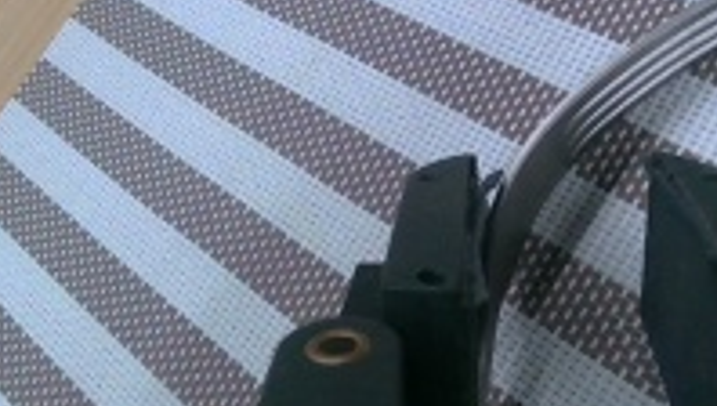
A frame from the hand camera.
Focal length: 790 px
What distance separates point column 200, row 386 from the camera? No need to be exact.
14 cm
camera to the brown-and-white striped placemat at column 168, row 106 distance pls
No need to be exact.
17 cm
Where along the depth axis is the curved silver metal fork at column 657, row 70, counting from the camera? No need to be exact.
12 cm
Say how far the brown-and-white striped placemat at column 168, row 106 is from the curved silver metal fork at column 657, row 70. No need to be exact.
10 cm
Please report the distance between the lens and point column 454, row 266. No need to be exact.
7 cm
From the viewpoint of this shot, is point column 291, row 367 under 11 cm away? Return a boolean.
True
